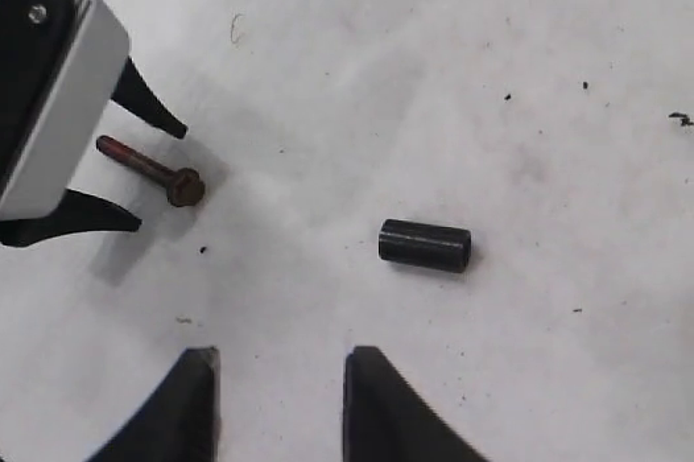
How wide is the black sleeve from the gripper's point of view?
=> 1.7 centimetres
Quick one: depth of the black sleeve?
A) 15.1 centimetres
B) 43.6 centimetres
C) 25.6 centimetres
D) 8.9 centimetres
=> C) 25.6 centimetres
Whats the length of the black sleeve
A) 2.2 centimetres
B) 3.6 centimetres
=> B) 3.6 centimetres
